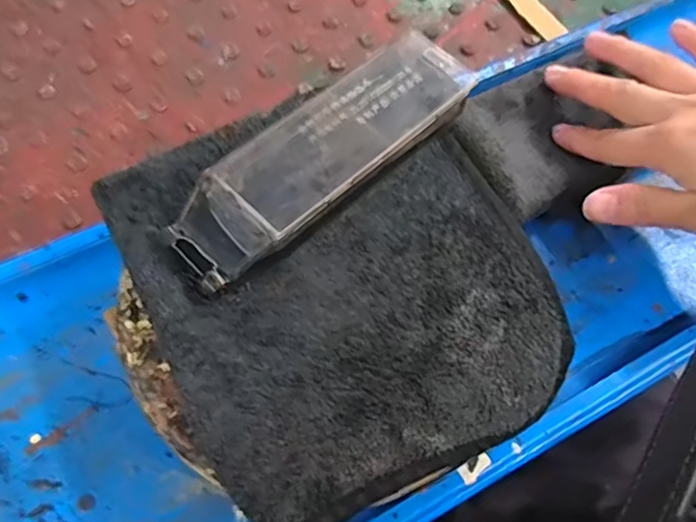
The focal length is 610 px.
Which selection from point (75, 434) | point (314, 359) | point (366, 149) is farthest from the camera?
point (75, 434)

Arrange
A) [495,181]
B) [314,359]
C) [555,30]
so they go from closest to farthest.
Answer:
1. [314,359]
2. [495,181]
3. [555,30]

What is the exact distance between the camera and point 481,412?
0.224 meters

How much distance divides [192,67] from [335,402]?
27.6 cm

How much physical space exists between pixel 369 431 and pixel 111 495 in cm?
13.4

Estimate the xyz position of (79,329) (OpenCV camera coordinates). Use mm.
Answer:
(-133, 34, 302)

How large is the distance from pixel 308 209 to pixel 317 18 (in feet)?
0.798

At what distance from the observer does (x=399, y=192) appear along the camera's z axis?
10.45 inches

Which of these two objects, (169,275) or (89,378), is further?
(89,378)

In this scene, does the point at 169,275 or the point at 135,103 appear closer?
the point at 169,275

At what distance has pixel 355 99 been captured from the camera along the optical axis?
0.265m

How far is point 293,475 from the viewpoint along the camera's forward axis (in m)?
0.205

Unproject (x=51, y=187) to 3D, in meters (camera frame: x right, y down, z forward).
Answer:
(-0.173, -0.043, 0.359)

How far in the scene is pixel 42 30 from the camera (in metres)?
0.416

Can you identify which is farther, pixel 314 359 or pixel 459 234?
pixel 459 234

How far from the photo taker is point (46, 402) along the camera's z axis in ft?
0.934

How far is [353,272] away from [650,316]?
17.4cm

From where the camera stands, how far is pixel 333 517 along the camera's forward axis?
7.95 inches

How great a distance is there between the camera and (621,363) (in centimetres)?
30.4

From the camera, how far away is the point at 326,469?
0.206 metres

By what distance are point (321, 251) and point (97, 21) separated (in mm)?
285

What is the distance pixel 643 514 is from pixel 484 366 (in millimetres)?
111

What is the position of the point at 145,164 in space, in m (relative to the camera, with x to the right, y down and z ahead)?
(-0.087, -0.042, 0.264)
